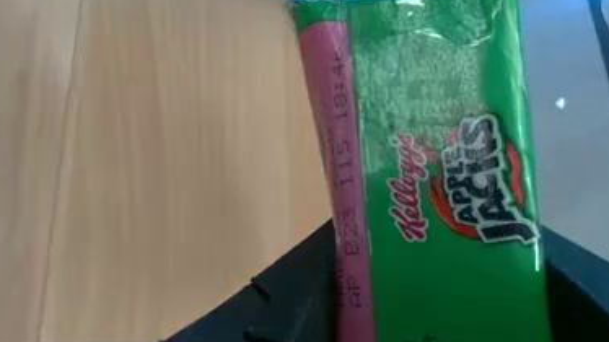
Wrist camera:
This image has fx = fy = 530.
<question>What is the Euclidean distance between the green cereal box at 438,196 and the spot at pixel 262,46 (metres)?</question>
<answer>0.194m</answer>
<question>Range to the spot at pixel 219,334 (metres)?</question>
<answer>0.064m</answer>
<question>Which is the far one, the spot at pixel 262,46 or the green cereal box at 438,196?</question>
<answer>The spot at pixel 262,46</answer>
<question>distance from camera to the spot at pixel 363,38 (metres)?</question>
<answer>0.083m</answer>
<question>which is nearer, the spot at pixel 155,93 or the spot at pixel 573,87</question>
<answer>The spot at pixel 155,93</answer>
